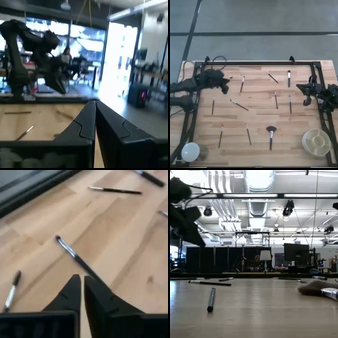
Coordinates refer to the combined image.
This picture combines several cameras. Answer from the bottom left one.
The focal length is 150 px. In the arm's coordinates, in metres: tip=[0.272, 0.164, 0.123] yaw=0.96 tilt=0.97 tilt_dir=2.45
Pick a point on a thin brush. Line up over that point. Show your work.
Thin brush: at (71, 253)
Where the gripper would land: (67, 319)
Offset right in the image ~ 0.005 m
Offset up in the image ~ 0.105 m
Image right, in the arm's axes = (cos(yaw), sin(yaw)) = (cos(0.96), sin(0.96)) = (0.574, 0.819)
Image up, in the arm's axes = (-sin(yaw), cos(yaw)) = (-0.819, 0.574)
Move = offset right * image right + offset up * image up = 0.005 * (0.574, 0.819) + 0.105 * (-0.819, 0.574) = (-0.083, 0.064) m
Target = tip + move = (0.272, 0.164) + (-0.083, 0.064) = (0.189, 0.228) m
Length of the move = sqrt((-0.083)**2 + 0.064**2) = 0.105 m
Lined up to begin with (within 0.02 m)? 0.105 >= 0.02, so no
